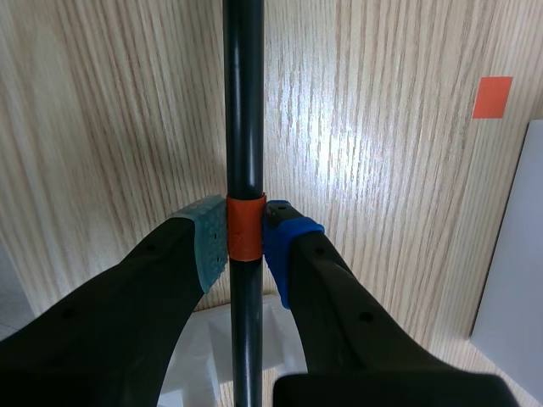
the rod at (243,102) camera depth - 9.1 cm
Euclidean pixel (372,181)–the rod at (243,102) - 8.3 cm
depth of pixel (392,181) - 15.6 cm
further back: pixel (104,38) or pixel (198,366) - Pixel (198,366)
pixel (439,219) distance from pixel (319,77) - 10.3 cm
